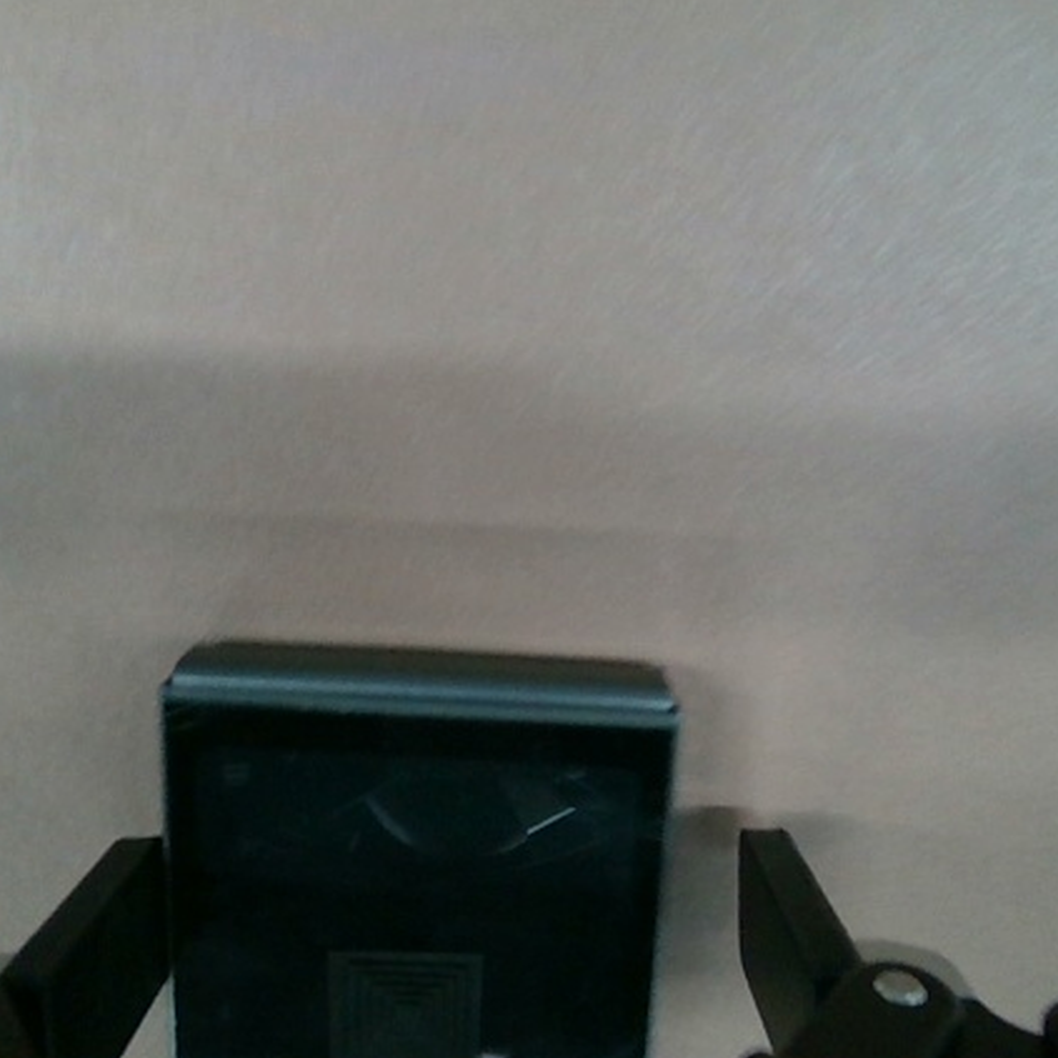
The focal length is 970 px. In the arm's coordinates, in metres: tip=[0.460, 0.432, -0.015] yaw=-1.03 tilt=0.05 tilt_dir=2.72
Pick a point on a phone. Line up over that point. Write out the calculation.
Phone: at (418, 899)
Where the gripper would land: (455, 851)
Offset right in the image ≈ -0.003 m
Offset up in the image ≈ 0.007 m (measured parallel to the ground, though from here the point appears below the landing spot)
Image right, in the arm's axes = (cos(yaw), sin(yaw)) = (cos(-1.03), sin(-1.03)) = (0.515, -0.857)
Image up, in the arm's axes = (-sin(yaw), cos(yaw)) = (0.857, 0.515)
Move = offset right * image right + offset up * image up = -0.003 * (0.515, -0.857) + 0.007 * (0.857, 0.515) = (0.004, 0.006) m
Goal = tip + move = (0.460, 0.432) + (0.004, 0.006) = (0.464, 0.438) m
Distance to move = sqrt(0.004^2 + 0.006^2) = 0.007 m
Lined up to begin with (within 0.02 m)? 0.007 < 0.02, so yes
